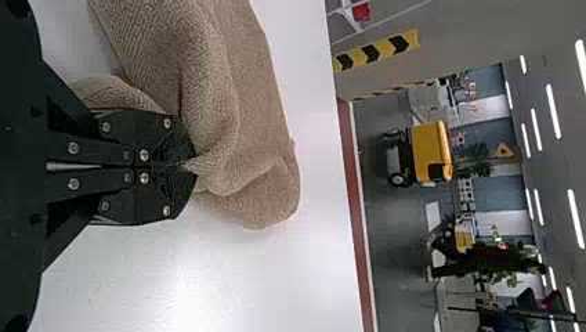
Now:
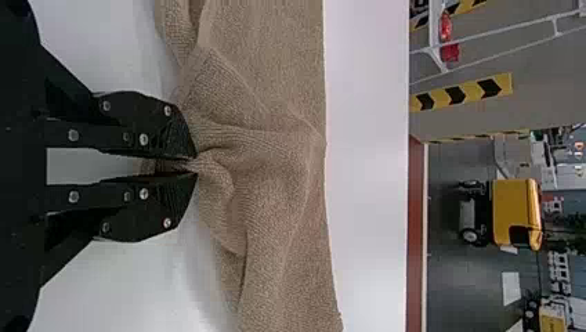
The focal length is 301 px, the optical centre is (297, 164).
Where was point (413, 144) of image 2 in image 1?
[341, 105]
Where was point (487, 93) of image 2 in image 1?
[397, 49]
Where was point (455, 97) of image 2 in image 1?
[371, 55]
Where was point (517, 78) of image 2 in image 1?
[422, 33]
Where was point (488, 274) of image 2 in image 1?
[415, 209]
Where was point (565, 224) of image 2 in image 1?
[468, 154]
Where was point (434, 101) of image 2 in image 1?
[353, 61]
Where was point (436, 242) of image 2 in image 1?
[371, 191]
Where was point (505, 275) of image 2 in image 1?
[428, 207]
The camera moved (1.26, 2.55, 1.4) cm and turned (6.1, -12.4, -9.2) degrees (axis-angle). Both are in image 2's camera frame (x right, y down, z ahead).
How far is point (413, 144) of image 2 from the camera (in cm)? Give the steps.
Match in image 1: (341, 105)
Lens distortion: small
Corrected for the turn = (341, 105) rotated by (-6.1, 12.4, 9.2) degrees = (416, 149)
Disparity in y = 149 − 144 = 5 px, too small to triangulate
Estimated depth ≈ 267.0 cm
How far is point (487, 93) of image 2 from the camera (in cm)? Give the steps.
Match in image 1: (397, 49)
Lens distortion: small
Corrected for the turn = (397, 49) rotated by (-6.1, 12.4, 9.2) degrees = (488, 98)
Disparity in y = 98 − 93 = 5 px, too small to triangulate
Estimated depth ≈ 179.3 cm
